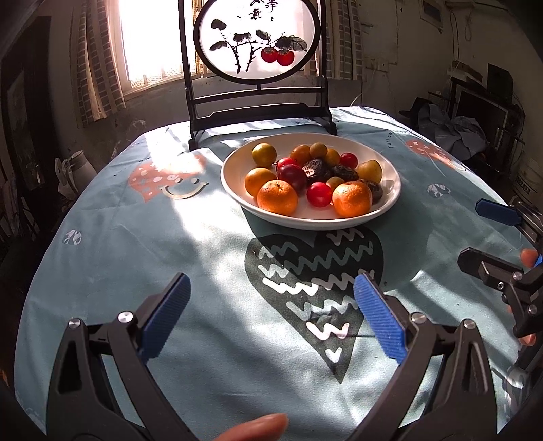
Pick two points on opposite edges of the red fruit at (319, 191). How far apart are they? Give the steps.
Physical size ≈ 3.0 cm
Endpoints: (319, 181), (319, 207)
Size in pixels = 207 − 181 = 26 px
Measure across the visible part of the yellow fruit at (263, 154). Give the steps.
Physical size ≈ 3.8 cm
Endpoints: (255, 163), (272, 146)
Size in pixels = √((272 − 255)² + (163 − 146)²) = 24 px
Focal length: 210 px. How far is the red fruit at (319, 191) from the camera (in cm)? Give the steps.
Distance = focal length × physical size ÷ size in pixels = 210 × 3.0 ÷ 26 = 24.2 cm
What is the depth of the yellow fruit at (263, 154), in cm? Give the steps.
Distance = focal length × physical size ÷ size in pixels = 210 × 3.8 ÷ 24 = 33.2 cm
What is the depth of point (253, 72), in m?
0.420
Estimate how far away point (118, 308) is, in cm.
15.6
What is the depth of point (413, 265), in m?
0.181
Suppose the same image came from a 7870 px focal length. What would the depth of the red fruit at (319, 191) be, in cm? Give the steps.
Distance = focal length × physical size ÷ size in pixels = 7870 × 3.0 ÷ 26 = 908.1 cm
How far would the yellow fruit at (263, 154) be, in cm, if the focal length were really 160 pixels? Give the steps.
Distance = focal length × physical size ÷ size in pixels = 160 × 3.8 ÷ 24 = 25.3 cm
